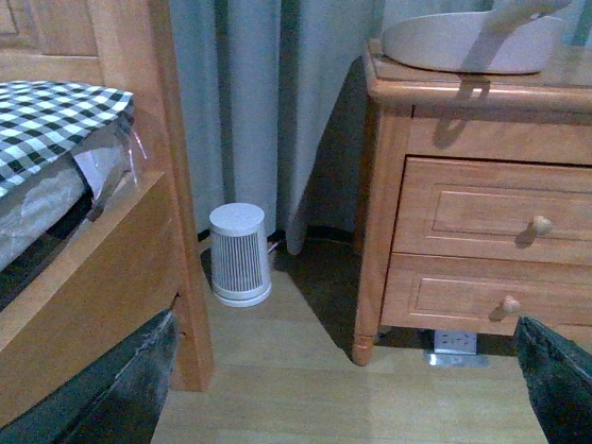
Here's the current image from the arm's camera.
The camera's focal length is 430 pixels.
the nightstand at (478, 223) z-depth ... 0.583 m
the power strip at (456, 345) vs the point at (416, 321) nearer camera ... the point at (416, 321)
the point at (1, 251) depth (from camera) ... 0.305 m
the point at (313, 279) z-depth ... 0.999 m
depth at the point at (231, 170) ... 0.986 m
